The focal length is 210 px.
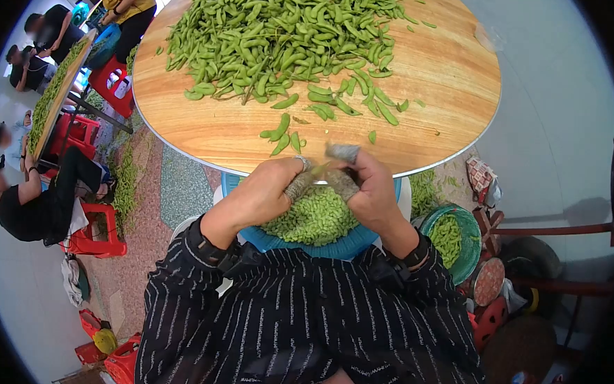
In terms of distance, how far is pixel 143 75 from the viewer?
1.230ft

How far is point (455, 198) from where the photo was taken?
1.008m

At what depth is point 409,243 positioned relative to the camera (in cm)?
24.4

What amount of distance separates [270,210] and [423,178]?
3.465 feet

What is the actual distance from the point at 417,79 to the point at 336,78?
0.538 ft

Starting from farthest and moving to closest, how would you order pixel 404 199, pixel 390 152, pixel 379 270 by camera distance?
1. pixel 404 199
2. pixel 390 152
3. pixel 379 270

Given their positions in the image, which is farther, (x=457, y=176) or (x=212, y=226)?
(x=457, y=176)

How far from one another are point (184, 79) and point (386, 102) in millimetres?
405

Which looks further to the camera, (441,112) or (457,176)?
(457,176)

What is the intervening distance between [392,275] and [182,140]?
1.316ft

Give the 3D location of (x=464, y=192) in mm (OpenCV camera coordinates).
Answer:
(926, 8, 1007)

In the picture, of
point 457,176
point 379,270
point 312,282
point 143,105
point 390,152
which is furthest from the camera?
point 457,176

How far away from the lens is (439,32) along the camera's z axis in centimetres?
35.0

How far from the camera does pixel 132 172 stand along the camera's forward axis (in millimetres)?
1134

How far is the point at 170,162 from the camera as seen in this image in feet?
3.657

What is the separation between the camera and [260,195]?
0.223m

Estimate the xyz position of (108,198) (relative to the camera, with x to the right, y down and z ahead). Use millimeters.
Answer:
(-1348, 52, 984)

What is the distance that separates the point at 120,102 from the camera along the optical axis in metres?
1.219

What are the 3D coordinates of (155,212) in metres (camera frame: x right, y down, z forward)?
(-0.941, 0.135, 1.085)

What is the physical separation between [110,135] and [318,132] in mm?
1953

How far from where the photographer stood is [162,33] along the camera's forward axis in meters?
0.389

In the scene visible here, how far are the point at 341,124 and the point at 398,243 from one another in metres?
0.198

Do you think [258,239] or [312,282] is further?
[258,239]
